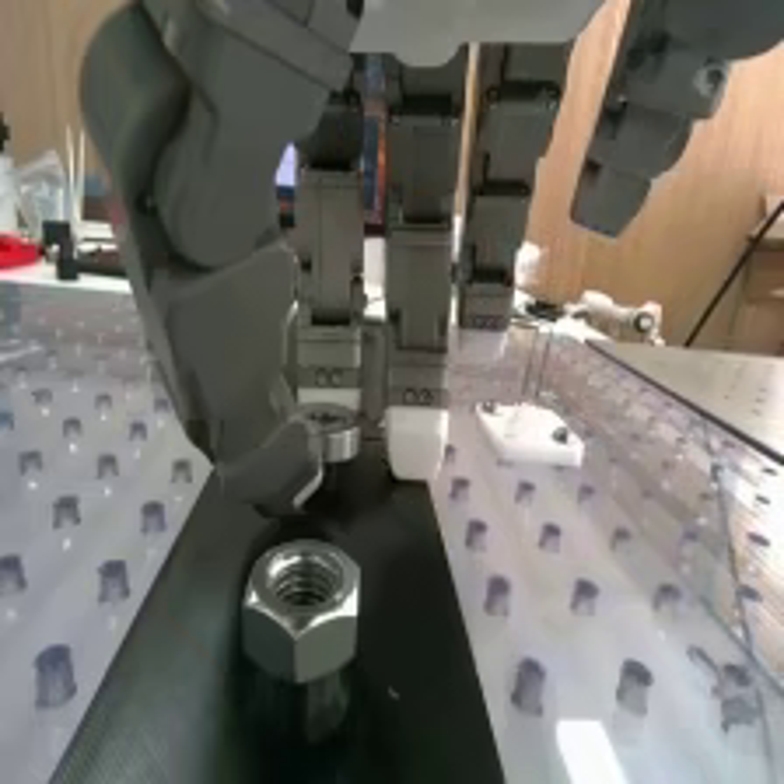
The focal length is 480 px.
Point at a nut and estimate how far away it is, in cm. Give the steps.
Pixel: (306, 614)
Edges: (243, 610), (355, 610)
Apparent size = 355 - 243 = 112 px
Physical size: about 1.8 cm
Depth = focal length * physical size / apparent size = 480 * 1.8 / 112 = 7.7 cm
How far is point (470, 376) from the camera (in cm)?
29.5
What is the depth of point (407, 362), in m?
0.153
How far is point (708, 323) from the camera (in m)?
2.866
